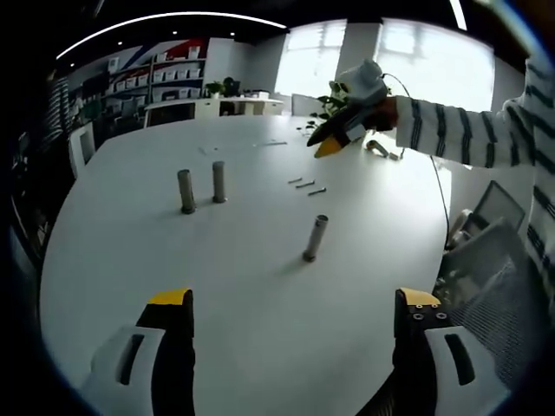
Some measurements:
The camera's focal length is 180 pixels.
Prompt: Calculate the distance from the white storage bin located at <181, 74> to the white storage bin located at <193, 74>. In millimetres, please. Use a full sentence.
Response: The distance from the white storage bin located at <181, 74> to the white storage bin located at <193, 74> is 352 mm.

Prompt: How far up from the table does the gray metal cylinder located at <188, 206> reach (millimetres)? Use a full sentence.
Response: As it sits, the gray metal cylinder located at <188, 206> is 65 mm tall.

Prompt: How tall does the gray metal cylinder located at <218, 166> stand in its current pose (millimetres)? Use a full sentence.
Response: As it sits, the gray metal cylinder located at <218, 166> is 66 mm tall.

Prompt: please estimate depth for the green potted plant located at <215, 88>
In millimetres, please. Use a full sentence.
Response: The depth at the green potted plant located at <215, 88> is 2503 mm.

